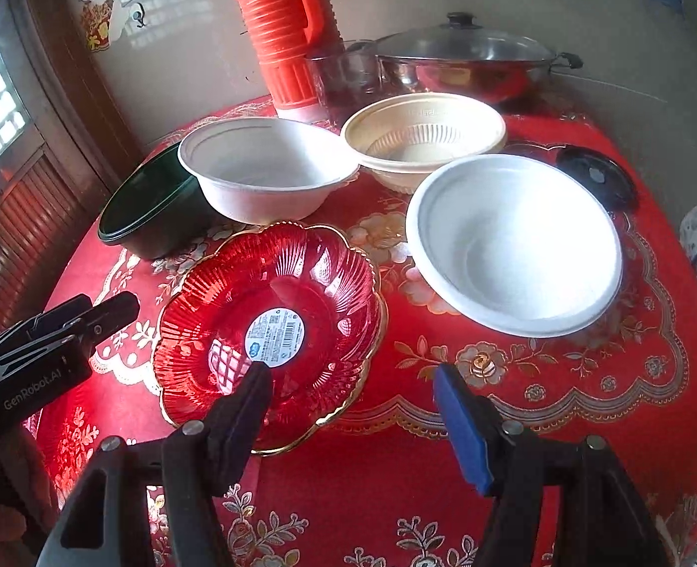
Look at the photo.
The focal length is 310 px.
* **depth to the black lid seen at column 596, row 175:** 200mm
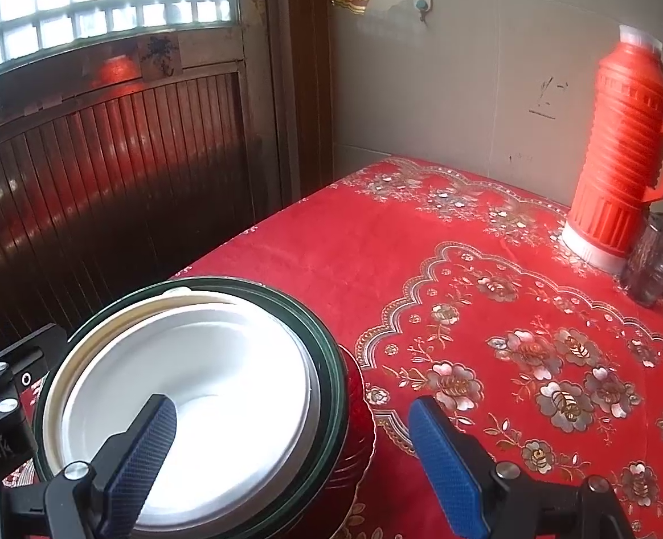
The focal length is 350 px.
* **depth to the tabletop seen at column 438, row 237:** 428mm
